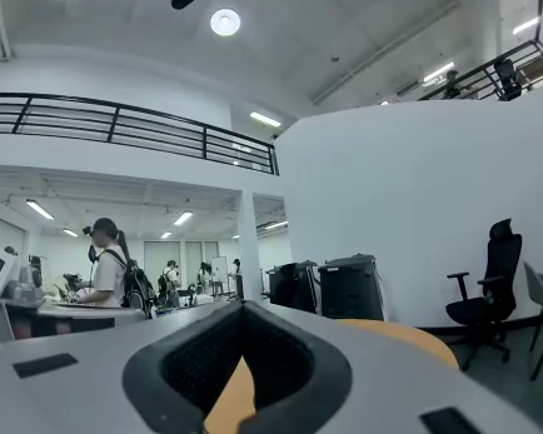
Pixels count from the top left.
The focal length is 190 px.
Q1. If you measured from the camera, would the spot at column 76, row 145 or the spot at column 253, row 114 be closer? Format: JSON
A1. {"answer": "spot at column 76, row 145"}

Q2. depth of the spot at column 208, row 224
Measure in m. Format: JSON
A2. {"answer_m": 5.02}

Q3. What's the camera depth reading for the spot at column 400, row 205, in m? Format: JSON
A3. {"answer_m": 2.02}

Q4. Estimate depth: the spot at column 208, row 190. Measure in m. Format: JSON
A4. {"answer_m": 2.72}

